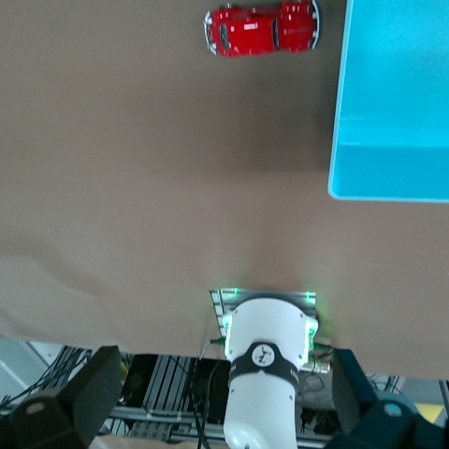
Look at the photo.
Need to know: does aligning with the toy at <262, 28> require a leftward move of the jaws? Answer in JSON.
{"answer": false}
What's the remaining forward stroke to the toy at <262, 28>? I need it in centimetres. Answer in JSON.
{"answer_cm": 21.0}
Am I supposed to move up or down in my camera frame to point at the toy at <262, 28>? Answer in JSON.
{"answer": "up"}
